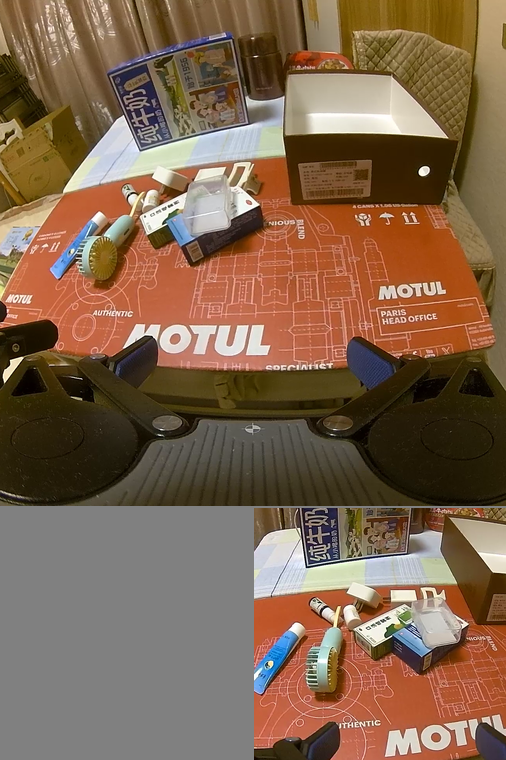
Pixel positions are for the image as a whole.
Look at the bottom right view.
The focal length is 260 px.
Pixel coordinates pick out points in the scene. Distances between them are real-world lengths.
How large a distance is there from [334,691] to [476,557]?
1.142ft

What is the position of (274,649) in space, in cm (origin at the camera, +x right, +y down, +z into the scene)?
(-17.9, 2.1, 40.8)

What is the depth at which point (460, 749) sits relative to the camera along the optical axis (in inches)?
11.38

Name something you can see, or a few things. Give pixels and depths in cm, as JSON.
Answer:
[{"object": "milk box", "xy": [355, 517], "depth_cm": 57.5}]

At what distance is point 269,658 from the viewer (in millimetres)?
398

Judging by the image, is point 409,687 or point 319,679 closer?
point 319,679

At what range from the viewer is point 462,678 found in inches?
14.79

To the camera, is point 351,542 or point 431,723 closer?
point 431,723

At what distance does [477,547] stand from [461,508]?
7.00 inches

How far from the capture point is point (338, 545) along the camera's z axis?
61.7 cm

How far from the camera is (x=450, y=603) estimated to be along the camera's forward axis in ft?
1.72

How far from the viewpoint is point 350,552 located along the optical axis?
2.104 ft

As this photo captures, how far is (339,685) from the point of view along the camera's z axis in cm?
37.0

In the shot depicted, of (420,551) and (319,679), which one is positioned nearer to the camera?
(319,679)

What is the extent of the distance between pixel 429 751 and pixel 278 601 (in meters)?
0.44

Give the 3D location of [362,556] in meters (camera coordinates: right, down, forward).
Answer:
(-0.049, -0.205, 0.657)

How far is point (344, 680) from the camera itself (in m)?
0.38

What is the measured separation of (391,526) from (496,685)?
465 mm
